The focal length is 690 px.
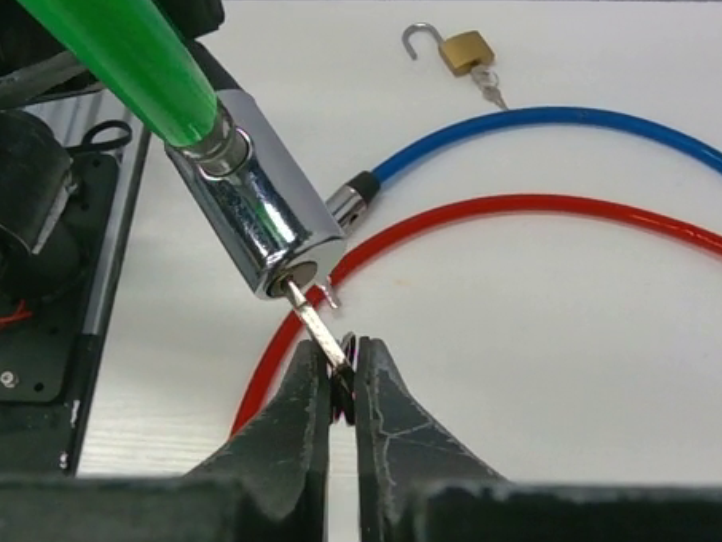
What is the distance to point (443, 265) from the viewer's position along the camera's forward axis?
491 mm

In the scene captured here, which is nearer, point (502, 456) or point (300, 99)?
point (502, 456)

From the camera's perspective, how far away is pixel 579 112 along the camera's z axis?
0.54 meters

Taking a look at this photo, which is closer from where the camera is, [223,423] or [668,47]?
[223,423]

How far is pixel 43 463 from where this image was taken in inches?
17.01

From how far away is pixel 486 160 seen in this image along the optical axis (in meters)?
0.53

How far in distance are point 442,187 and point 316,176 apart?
9.6cm

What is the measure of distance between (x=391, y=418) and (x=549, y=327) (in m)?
0.39

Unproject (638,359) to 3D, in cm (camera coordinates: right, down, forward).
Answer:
(18.3, 5.8, 45.5)

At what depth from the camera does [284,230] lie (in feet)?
0.41

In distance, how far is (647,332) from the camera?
0.46 m

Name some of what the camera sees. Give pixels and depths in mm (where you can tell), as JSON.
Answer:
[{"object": "chrome cylinder", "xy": [263, 217], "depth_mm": 127}, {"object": "blue cable lock", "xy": [646, 129]}, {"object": "red cable lock", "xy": [512, 203]}, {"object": "small key", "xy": [316, 324]}]

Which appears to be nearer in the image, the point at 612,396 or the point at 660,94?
the point at 612,396

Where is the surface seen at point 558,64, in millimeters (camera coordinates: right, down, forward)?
(163, -171, 572)

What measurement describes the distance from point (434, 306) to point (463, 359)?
0.138ft

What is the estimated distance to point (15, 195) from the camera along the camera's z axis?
37.1 centimetres

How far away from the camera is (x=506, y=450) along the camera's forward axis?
1.414 ft

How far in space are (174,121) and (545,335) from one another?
398mm
